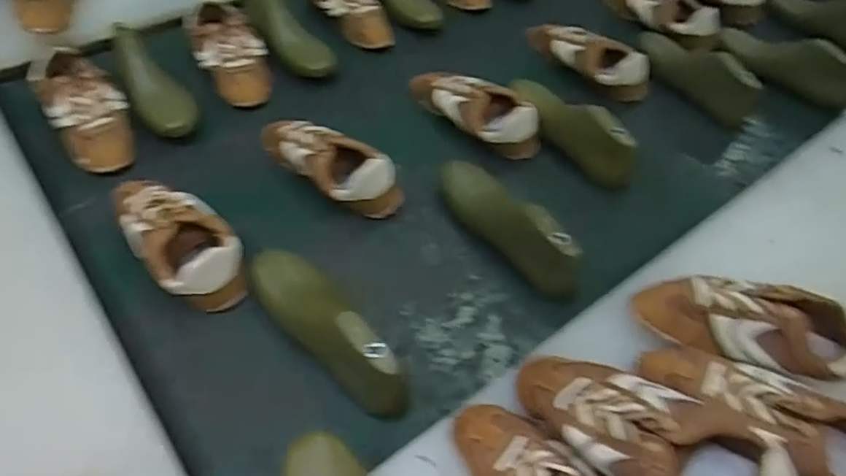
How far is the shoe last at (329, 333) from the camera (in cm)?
61.3
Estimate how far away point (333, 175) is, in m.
0.752
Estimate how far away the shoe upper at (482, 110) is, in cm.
87.2
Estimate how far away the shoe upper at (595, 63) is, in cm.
98.1
